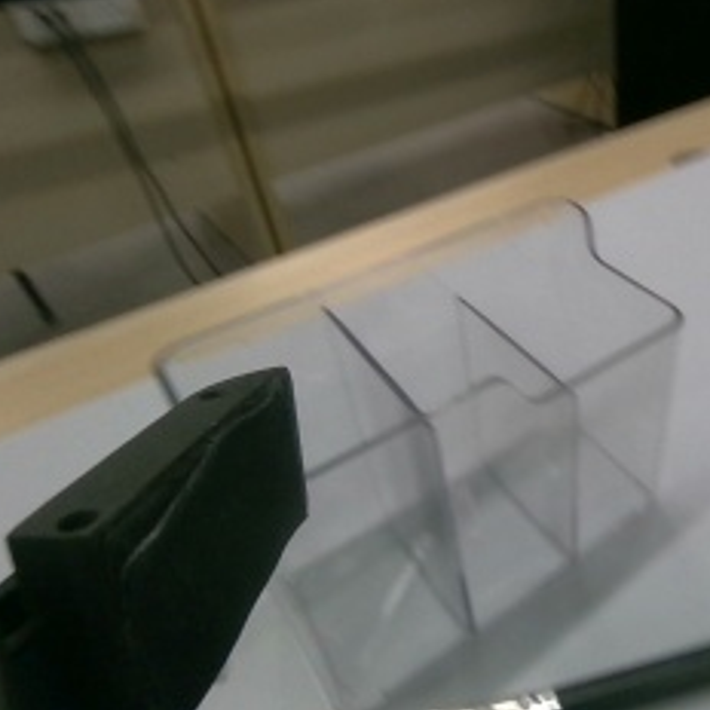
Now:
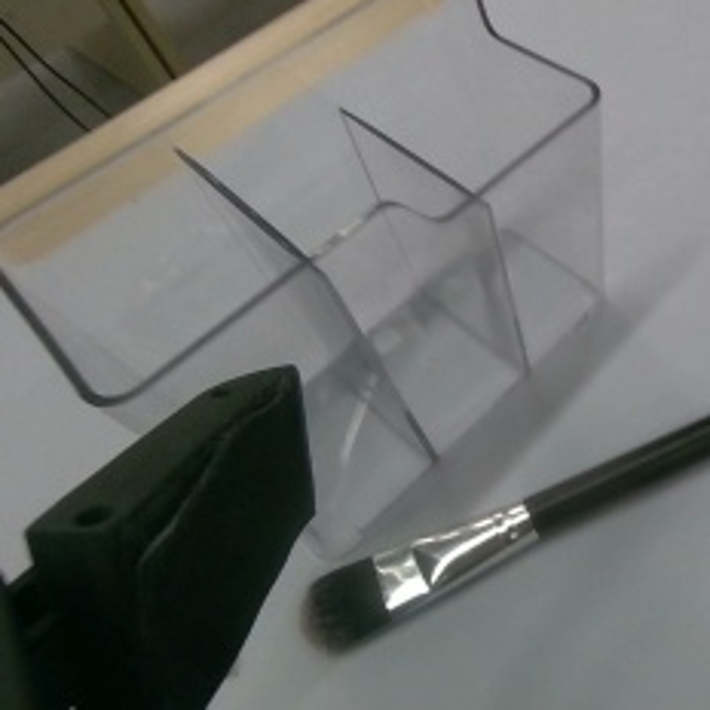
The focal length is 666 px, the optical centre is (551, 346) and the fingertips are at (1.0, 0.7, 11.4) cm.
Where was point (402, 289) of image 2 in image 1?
[463, 462]
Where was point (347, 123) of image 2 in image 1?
[459, 308]
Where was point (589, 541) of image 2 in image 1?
out of view
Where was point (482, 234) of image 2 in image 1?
[564, 421]
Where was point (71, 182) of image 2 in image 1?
[237, 318]
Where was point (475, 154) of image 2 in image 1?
[566, 351]
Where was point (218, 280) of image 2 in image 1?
[319, 423]
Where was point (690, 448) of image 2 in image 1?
out of view
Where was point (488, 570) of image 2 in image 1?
out of view
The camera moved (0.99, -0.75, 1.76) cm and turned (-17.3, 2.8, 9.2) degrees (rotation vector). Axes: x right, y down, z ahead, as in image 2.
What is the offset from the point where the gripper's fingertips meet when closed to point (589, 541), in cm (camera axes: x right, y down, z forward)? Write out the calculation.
Same point in image 1: out of view, so can't triangulate
Estimated depth: about 19.2 cm
Right of the camera = (x - centre x) * depth / focal length = (589 - 551) * 19.2 / 666 = 1.1 cm
Down from the camera = (y - centre y) * depth / focal length = (541 - 346) * 19.2 / 666 = 5.6 cm
Offset = (right, down, depth) - fingertips = (1.1, 5.6, 19.2) - (1.0, 0.7, 11.4) = (0.1, 4.9, 7.8) cm
Between the fingers? no
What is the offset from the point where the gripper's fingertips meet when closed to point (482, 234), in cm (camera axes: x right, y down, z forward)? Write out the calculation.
Same point in image 1: (564, 421)
Lens distortion: small
With the camera's turn undone = (564, 421) rotated by (17.3, -2.8, -9.2) degrees = (527, 218)
Parallax in x = 527 - 482 = 45 px
Pixels from centre = 527 - 551 = -24 px
Depth = (focal length * move right - pixels from centre * move ahead) / parallax = (666 * 0.99 - (-24) * 1.76) / 45 = (659.34 - (-42.24)) / 45 = 701.58 / 45 = 15.6 cm
Right of the camera = (x - centre x) * depth / focal length = (482 - 551) * 15.6 / 666 = -1.6 cm
Down from the camera = (y - centre y) * depth / focal length = (234 - 346) * 15.6 / 666 = -2.6 cm
Offset = (right, down, depth) - fingertips = (-1.6, -2.6, 15.6) - (1.0, 0.7, 11.4) = (-2.6, -3.3, 4.2) cm
Between the fingers? no
